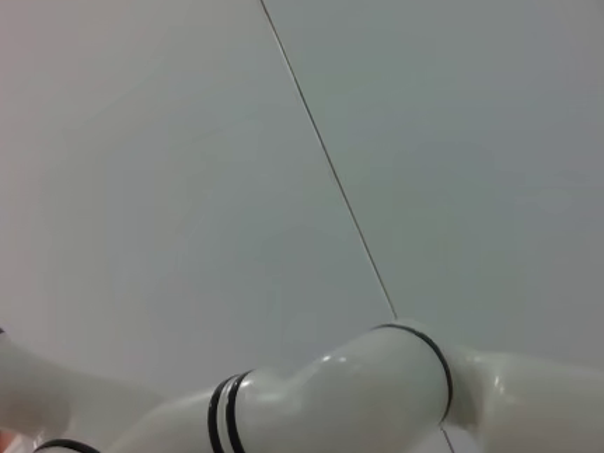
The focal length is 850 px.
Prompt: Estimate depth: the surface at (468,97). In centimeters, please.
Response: 98.3 centimeters

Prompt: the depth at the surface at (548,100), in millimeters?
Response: 983 millimeters

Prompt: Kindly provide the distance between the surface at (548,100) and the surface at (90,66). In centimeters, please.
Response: 52.6 centimeters

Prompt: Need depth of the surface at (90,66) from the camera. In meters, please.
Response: 0.975 meters

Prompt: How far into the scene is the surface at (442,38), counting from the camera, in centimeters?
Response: 99.7 centimeters

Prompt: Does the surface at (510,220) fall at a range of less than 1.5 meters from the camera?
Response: yes

